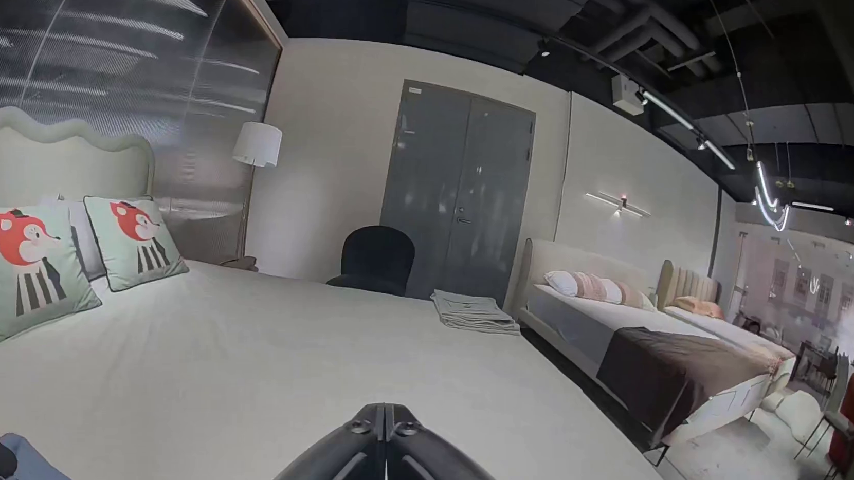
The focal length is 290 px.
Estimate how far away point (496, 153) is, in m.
2.67
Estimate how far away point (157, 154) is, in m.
1.27
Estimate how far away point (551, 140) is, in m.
2.63
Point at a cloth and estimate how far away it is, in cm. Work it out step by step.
Pixel: (473, 313)
Endpoints: (435, 307), (512, 318)
Size in pixels = sqrt((512 - 435)^2 + (318 - 307)^2) = 78 px
Physical size: about 30.5 cm
Distance = focal length * physical size / size in pixels = 290 * 30.5 / 78 = 113.4 cm
